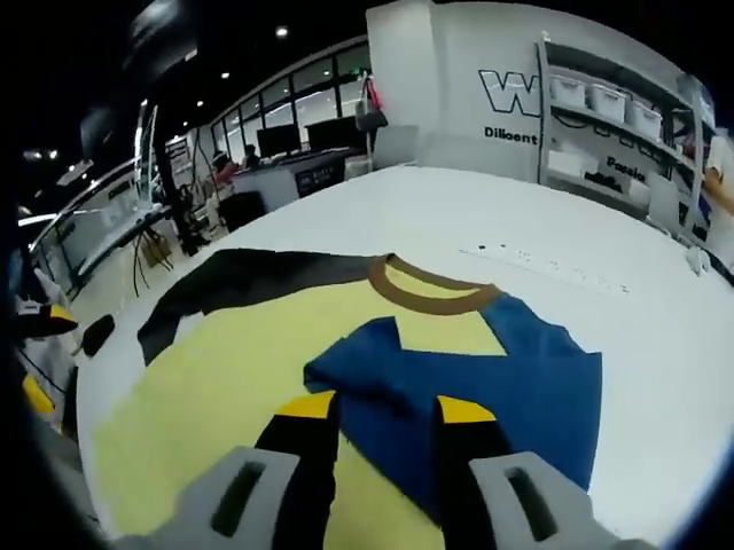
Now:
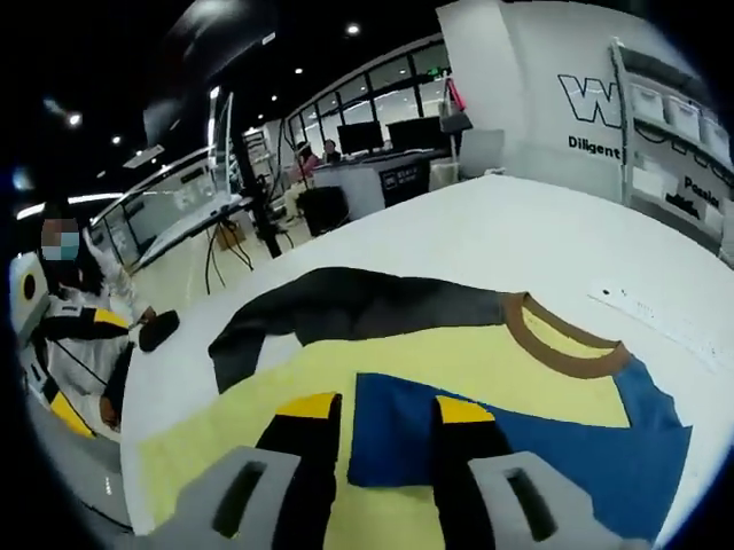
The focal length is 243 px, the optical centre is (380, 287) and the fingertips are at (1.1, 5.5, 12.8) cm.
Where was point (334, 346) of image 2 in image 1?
[229, 312]
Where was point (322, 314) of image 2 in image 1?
[222, 291]
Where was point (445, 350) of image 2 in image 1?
[314, 305]
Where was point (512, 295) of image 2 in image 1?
[378, 257]
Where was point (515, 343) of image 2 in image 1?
[376, 293]
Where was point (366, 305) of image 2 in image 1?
[253, 278]
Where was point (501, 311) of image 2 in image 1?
[365, 269]
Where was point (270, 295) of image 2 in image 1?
[183, 281]
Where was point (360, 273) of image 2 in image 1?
[247, 251]
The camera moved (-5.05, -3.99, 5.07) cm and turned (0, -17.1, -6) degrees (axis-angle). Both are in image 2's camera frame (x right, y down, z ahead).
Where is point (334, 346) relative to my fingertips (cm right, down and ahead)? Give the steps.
Match in image 1: (229, 312)
Lens distortion: noticeable, but triangulation still works here
Without the rotation = (229, 312) rotated by (0, 17.1, 6) degrees = (314, 298)
Disparity in y = 298 - 346 = -48 px
Pixels from centre = 298 - 287 = 11 px
Depth = (focal length · move down - pixels from centre · move ahead) / disparity = (243 · (-3.99) - 11 · 5.07) / (-48) = (-969.57 - 55.77) / (-48) = -1025.34 / (-48) = 21.4 cm
Right of the camera ≈ -4.2 cm
Down from the camera ≈ 5.5 cm
Offset = (right, down, depth) - fingertips = (-4.2, 5.5, 21.4) - (1.1, 5.5, 12.8) = (-5.3, 0.0, 8.6) cm
If I closed now, would that point be between the fingertips? no
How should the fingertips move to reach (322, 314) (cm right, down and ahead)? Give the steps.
Match in image 1: (222, 291)
Lens distortion: too large to triangulate
Depth by eye ≈ 24.5 cm
Right of the camera = (x - centre x) · depth / focal length = (322 - 380) · 24.5 / 243 = -5.8 cm
Down from the camera = (y - centre y) · depth / focal length = (314 - 287) · 24.5 / 243 = 2.7 cm
Offset = (right, down, depth) - fingertips = (-5.8, 2.7, 24.5) - (1.1, 5.5, 12.8) = (-6.9, -2.8, 11.7) cm
If I closed now, would that point be between the fingertips? no
